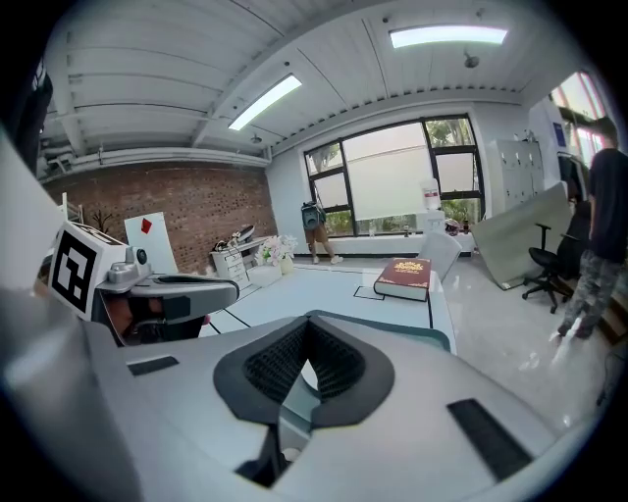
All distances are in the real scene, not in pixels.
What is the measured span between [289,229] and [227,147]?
2.540m

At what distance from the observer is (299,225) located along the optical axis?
368.2 cm

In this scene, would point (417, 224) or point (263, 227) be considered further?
point (263, 227)

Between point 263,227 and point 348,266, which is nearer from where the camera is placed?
point 348,266

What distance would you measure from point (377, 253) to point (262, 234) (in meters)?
2.740

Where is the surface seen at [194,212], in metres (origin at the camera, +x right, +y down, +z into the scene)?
(-2.203, -0.636, 2.326)

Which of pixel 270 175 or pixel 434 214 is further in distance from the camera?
pixel 270 175

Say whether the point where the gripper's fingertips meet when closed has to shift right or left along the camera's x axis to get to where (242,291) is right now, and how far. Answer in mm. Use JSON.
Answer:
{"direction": "left", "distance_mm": 306}

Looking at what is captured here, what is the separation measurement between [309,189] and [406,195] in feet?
7.083

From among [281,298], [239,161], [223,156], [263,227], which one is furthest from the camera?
[263,227]

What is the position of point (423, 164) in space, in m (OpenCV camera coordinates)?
(2.038, -1.500, 2.130)

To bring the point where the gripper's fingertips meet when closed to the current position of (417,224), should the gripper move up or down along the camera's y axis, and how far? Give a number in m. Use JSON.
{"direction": "up", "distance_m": 0.477}

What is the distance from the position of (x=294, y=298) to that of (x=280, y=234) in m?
3.748

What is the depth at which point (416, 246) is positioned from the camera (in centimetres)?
229.6

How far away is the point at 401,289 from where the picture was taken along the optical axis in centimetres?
38.2

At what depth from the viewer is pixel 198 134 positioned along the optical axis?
5.645ft

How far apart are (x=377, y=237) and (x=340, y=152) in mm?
1975

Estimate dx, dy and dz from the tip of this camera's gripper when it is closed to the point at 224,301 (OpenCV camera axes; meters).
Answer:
(-0.085, 0.005, 0.030)

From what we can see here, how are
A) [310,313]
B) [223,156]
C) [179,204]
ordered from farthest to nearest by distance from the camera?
1. [223,156]
2. [179,204]
3. [310,313]

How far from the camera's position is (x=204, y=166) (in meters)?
2.404

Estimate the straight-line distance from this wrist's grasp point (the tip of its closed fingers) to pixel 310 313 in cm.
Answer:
31.7

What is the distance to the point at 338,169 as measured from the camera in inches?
118.88

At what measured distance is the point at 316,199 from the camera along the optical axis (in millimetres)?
3508

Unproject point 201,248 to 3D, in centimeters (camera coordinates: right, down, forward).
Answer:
(-210.0, 4.8, 244.2)

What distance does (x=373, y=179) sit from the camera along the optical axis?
270.9cm

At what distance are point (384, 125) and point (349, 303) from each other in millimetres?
3392

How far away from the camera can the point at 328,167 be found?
3139 millimetres
